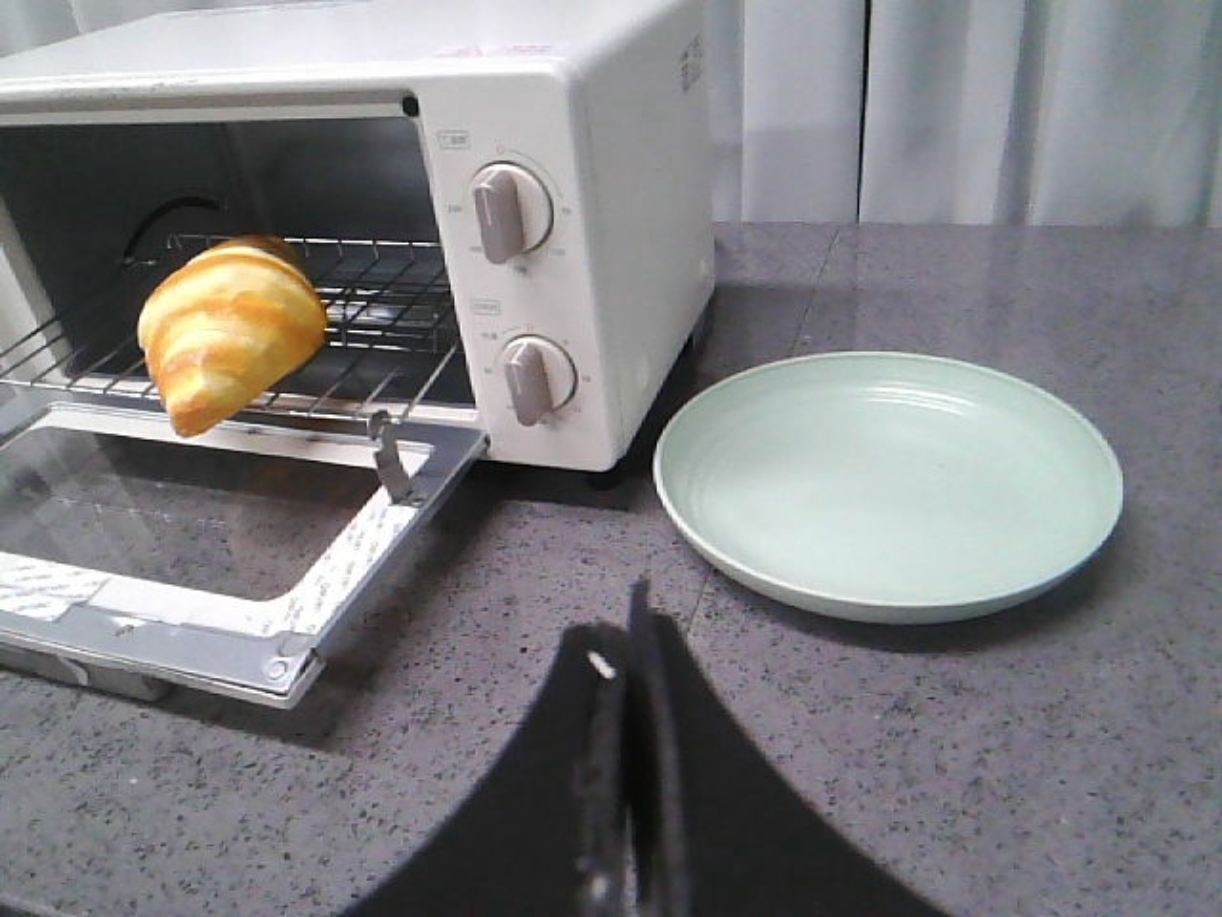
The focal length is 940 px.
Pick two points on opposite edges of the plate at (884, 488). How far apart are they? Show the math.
Physical size ≈ 19.0 cm
Edges: (653, 469), (1119, 505)
Size in pixels = sqrt((1119 - 653)^2 + (505 - 469)^2) = 467 px
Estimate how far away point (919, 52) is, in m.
0.657
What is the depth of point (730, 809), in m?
0.074
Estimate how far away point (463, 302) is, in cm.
40.3
